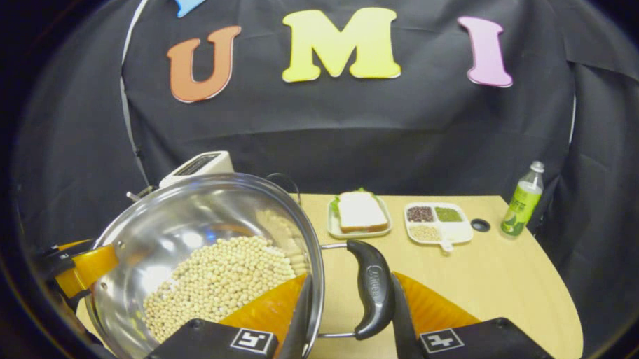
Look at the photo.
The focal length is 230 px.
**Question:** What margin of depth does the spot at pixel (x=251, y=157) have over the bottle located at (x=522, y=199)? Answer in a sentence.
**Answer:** The spot at pixel (x=251, y=157) sits 43.0 cm further back.

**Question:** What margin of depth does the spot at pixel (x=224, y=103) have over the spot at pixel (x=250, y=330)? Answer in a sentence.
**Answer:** The spot at pixel (x=224, y=103) sits 60.9 cm further back.

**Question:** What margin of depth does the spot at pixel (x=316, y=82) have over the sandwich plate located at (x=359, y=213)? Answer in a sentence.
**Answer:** The spot at pixel (x=316, y=82) sits 14.7 cm further back.

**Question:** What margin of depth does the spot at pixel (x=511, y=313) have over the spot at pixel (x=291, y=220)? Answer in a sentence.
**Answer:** The spot at pixel (x=511, y=313) sits 3.1 cm further back.

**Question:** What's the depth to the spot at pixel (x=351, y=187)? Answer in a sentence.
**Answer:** It's about 77.9 cm away.

